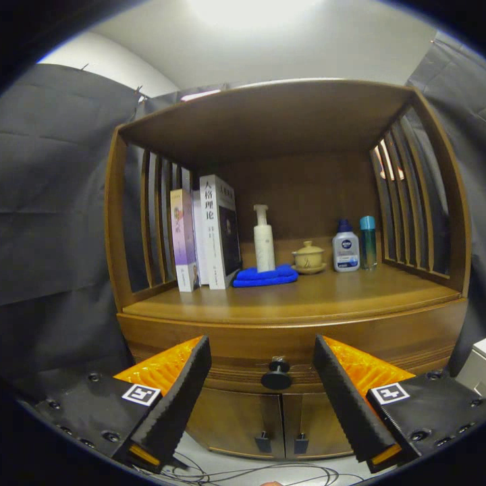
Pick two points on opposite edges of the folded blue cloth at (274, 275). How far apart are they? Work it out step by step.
Physical size ≈ 13.0 cm
Opposite edges: (235, 279), (297, 273)
Size in pixels = √((297 - 235)² + (279 - 273)²) = 62 px
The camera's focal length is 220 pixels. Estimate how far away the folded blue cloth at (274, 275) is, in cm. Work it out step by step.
Depth = focal length · physical size / size in pixels = 220 · 13.0 / 62 = 46.1 cm
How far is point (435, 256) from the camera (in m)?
0.318
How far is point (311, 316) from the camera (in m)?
0.259
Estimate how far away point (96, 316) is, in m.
0.671
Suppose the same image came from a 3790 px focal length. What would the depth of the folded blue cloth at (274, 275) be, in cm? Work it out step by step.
Depth = focal length · physical size / size in pixels = 3790 · 13.0 / 62 = 794.7 cm
